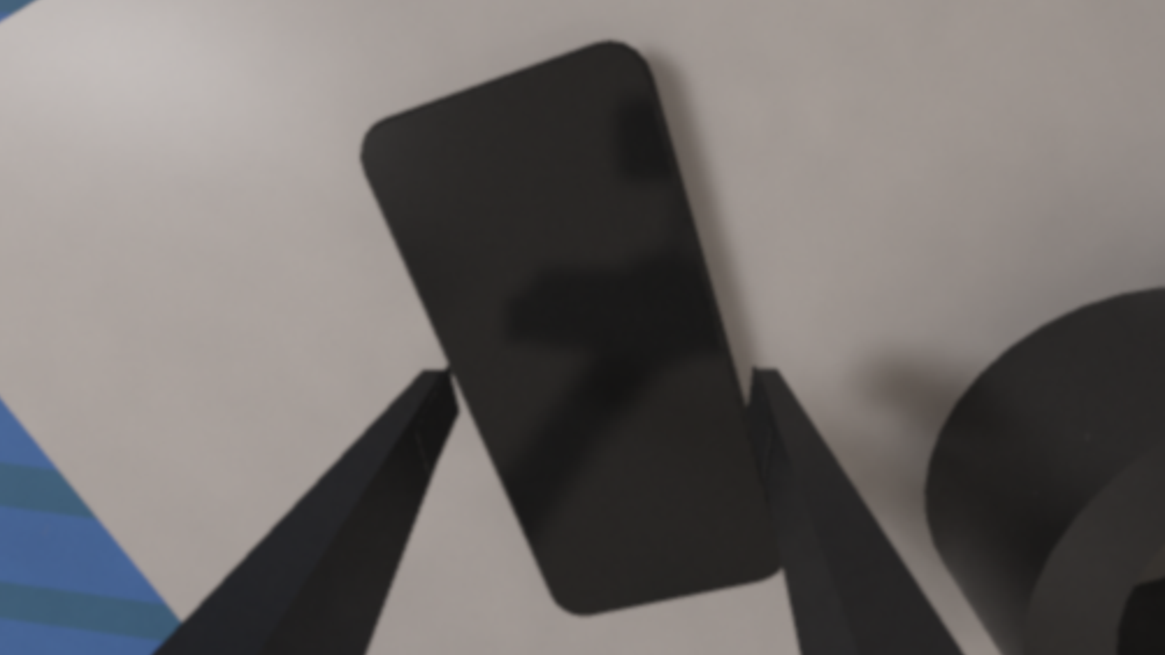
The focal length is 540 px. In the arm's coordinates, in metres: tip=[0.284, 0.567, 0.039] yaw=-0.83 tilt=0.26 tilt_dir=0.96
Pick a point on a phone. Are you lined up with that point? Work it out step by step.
Phone: at (581, 326)
Going straight down, the gripper lands at: (614, 352)
Gap right in the picture: about -0.009 m
Gap up in the picture: about 0.007 m
Picture right, in the arm's axes = (cos(yaw), sin(yaw)) = (cos(-0.83), sin(-0.83)) = (0.675, -0.738)
Picture up, in the arm's axes = (-sin(yaw), cos(yaw)) = (0.738, 0.675)
Move = gap right * picture right + gap up * picture up = -0.009 * (0.675, -0.738) + 0.007 * (0.738, 0.675) = (-0.001, 0.011) m
Goal = tip + move = (0.284, 0.567) + (-0.001, 0.011) = (0.283, 0.578) m
Distance to move = sqrt((-0.001)^2 + 0.011^2) = 0.011 m
Lined up (within 0.02 m)? 0.011 < 0.02, so yes
